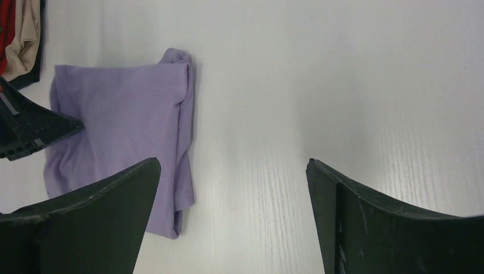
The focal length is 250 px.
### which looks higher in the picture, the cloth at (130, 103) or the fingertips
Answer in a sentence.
In the picture, the cloth at (130, 103) appears higher than the fingertips.

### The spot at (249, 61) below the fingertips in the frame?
No.

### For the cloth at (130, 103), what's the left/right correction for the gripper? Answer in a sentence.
I need to move sideways to line up with the cloth at (130, 103), and the move is 14.7 cm left.

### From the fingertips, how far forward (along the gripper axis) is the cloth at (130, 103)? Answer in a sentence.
The approach-axis offset between the TCP and the cloth at (130, 103) is 17.1 cm.

